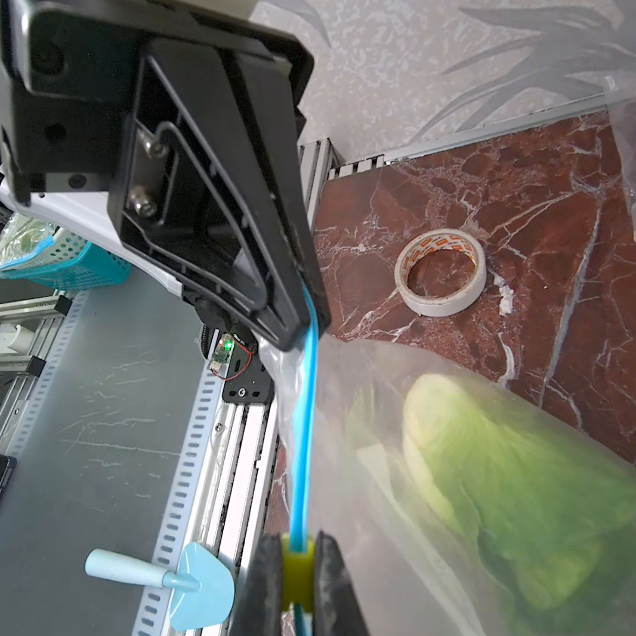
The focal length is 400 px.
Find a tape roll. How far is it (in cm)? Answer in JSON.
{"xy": [440, 240], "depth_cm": 45.8}
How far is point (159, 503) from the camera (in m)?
0.49
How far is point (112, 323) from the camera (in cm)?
69.4
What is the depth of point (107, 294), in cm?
74.1
